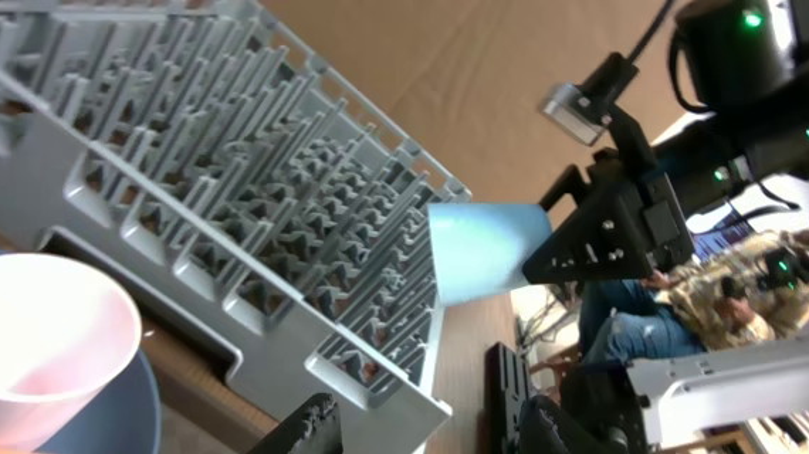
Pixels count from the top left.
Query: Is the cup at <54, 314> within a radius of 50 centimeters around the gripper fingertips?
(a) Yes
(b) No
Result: (a)
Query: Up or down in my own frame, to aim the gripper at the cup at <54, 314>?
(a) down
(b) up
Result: (a)
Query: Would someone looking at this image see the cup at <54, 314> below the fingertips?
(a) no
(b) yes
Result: (a)
